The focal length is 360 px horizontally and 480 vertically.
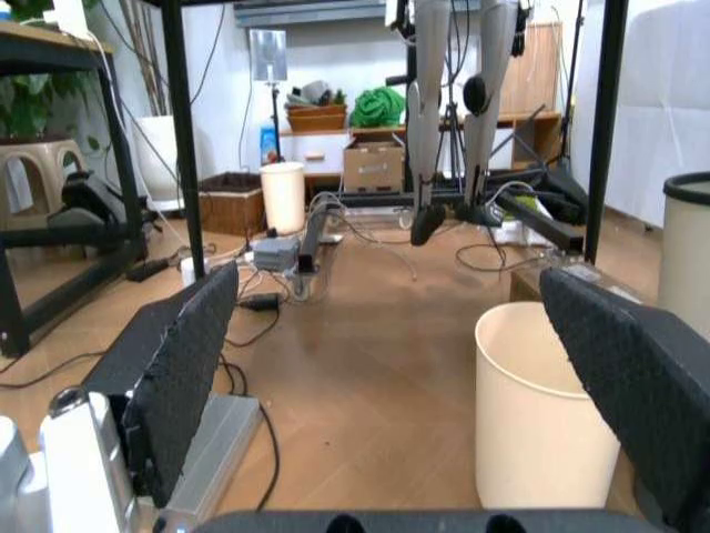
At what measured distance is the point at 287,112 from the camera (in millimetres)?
2273

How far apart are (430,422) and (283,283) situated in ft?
2.690

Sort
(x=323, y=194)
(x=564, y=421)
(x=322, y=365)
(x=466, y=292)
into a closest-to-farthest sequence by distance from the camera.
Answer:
1. (x=564, y=421)
2. (x=322, y=365)
3. (x=466, y=292)
4. (x=323, y=194)

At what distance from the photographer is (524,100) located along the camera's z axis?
7.335 ft

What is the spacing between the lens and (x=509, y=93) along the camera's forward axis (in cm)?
222.7

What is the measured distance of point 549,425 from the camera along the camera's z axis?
1.549 ft

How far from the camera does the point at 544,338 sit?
635 millimetres

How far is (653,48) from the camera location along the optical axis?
154.6 cm

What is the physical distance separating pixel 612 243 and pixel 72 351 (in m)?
2.177

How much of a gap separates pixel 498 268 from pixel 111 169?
267.5 centimetres

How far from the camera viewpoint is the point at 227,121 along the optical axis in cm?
259.5

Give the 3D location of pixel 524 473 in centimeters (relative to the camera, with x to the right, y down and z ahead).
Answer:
(24.5, 22.3, 51.2)

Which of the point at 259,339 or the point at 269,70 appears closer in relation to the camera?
the point at 259,339

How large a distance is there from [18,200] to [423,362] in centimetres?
245.5

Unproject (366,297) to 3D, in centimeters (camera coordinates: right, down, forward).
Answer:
(4.9, 8.4, 133.7)

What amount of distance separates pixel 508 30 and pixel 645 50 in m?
0.968

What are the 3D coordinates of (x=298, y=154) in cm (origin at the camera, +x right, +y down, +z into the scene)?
(-35.2, -54.1, 232.0)

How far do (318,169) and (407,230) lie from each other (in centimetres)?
72.1

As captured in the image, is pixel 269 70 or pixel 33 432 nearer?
pixel 33 432

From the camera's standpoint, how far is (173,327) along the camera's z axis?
0.071 metres

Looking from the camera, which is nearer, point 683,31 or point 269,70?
point 683,31

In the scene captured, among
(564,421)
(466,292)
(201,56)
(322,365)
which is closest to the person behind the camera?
(564,421)

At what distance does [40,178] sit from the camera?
6.757ft
